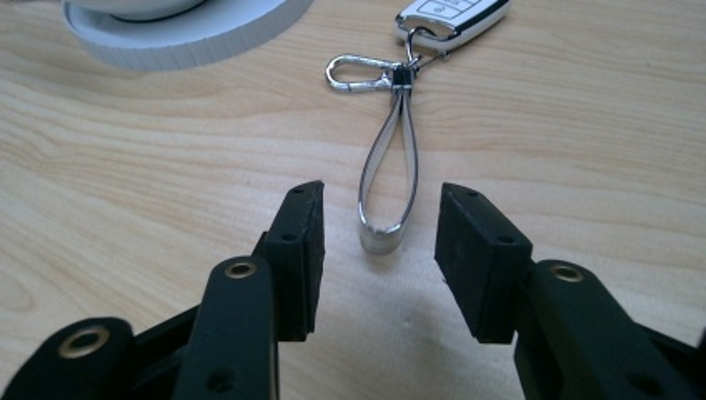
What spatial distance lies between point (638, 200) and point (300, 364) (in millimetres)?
143

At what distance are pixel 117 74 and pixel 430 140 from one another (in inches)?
7.34

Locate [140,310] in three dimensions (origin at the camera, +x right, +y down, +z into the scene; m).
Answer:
(-0.078, 0.041, 0.132)

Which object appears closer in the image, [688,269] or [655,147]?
[688,269]

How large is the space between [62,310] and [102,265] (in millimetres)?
20

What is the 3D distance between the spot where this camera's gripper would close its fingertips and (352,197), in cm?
4.2

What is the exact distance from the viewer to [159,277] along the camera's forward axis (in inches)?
5.49

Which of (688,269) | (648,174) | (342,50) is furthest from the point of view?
(342,50)

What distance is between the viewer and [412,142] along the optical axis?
160mm

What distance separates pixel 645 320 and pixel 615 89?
0.375ft

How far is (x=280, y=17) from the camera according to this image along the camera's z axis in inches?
8.55

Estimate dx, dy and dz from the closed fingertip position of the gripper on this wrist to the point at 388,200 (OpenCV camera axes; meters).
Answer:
(0.006, -0.006, 0.038)

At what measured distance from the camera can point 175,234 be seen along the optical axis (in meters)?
0.149

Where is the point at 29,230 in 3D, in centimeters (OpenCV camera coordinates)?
(-14.1, 1.4, 15.6)

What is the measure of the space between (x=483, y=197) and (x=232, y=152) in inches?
4.81

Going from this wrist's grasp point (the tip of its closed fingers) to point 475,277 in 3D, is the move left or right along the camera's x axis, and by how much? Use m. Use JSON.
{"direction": "right", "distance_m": 0.018}

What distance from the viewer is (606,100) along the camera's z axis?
172 millimetres

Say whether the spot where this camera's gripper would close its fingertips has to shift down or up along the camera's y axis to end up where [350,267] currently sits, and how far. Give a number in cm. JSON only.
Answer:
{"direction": "down", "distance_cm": 1.9}

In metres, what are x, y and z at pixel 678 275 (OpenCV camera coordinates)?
(0.114, 0.027, 0.125)

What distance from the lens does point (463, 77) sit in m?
0.188

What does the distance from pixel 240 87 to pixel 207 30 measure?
4.2 centimetres

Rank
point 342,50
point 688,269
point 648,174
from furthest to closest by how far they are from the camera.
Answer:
point 342,50, point 648,174, point 688,269

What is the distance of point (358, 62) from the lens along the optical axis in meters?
0.193

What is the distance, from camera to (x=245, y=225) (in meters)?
0.149

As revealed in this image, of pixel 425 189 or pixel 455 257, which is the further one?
pixel 425 189

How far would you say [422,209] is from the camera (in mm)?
147

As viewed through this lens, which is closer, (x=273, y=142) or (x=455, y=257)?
(x=455, y=257)
